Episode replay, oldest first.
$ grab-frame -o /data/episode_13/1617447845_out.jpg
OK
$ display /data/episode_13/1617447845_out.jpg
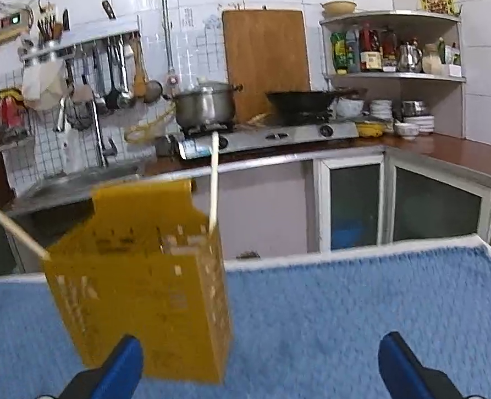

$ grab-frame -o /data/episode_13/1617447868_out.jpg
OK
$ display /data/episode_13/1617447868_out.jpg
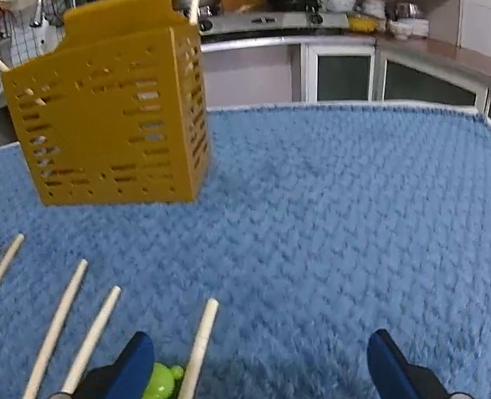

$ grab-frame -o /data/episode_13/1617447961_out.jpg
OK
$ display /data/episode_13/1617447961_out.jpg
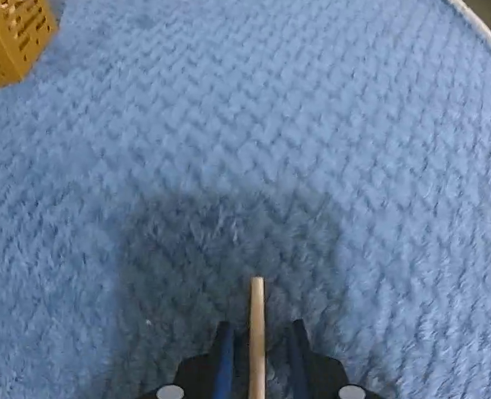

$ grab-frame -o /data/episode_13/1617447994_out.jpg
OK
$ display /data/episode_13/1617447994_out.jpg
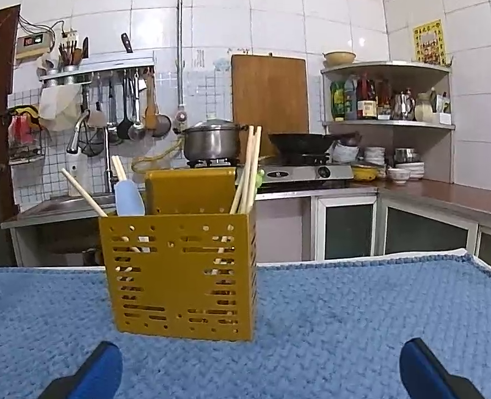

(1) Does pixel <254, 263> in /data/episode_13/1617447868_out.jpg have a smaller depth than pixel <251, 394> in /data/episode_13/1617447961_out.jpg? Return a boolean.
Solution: False
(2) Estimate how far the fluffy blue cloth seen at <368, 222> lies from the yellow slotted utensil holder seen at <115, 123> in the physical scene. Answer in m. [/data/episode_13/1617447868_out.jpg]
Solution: 0.19 meters
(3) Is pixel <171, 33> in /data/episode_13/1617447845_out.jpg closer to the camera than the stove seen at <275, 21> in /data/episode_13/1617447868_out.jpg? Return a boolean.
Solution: False
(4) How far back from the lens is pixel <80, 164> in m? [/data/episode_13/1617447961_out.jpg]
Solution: 0.16 meters
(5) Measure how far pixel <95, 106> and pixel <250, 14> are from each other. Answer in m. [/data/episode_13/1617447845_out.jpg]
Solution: 0.87 meters
